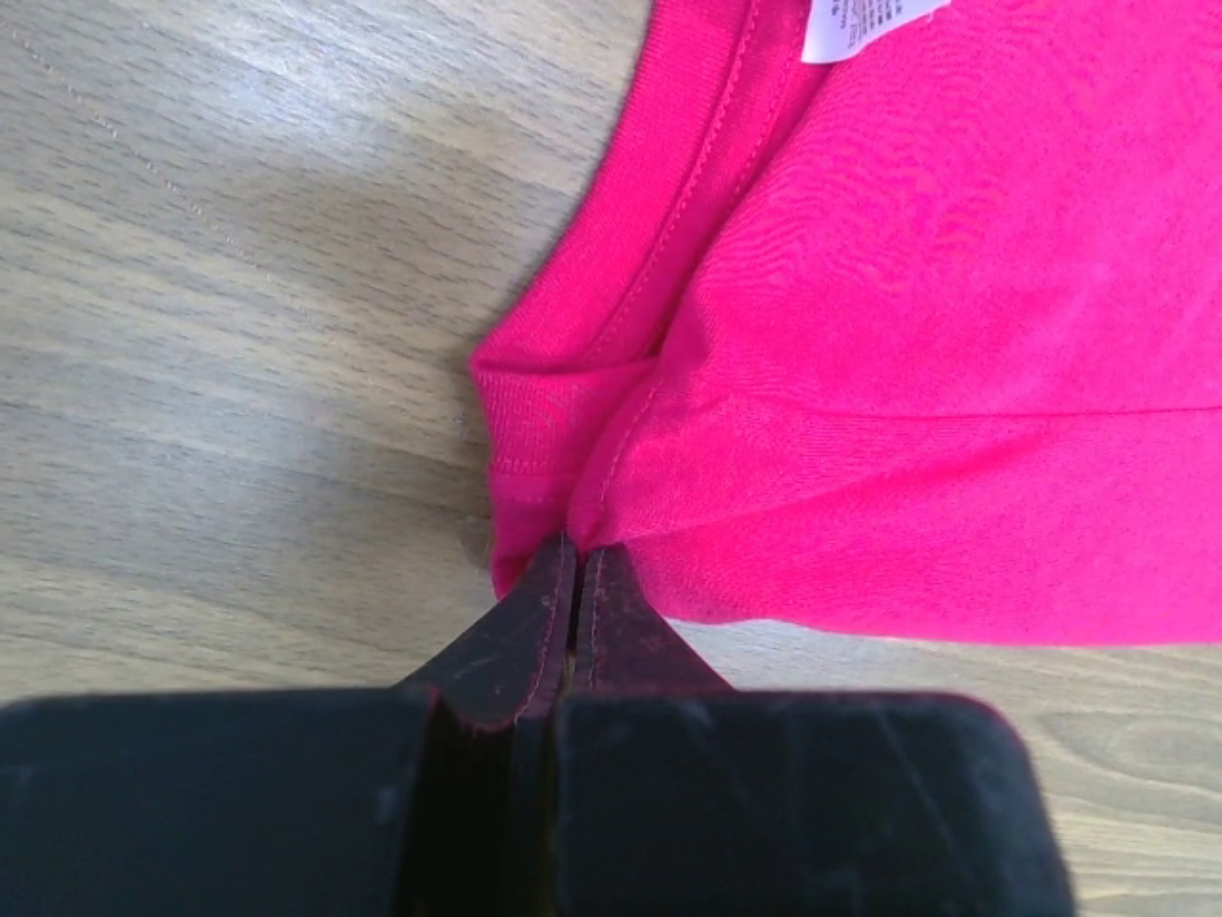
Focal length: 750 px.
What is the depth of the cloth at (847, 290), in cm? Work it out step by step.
Physical size ≈ 12.6 cm
Opposite edges: (847, 62), (847, 631)
Size in pixels = 631 − 62 = 569 px
Distance = focal length × physical size ÷ size in pixels = 750 × 12.6 ÷ 569 = 16.6 cm
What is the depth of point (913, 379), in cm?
16.4
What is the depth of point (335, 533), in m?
0.150
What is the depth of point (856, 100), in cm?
14.0
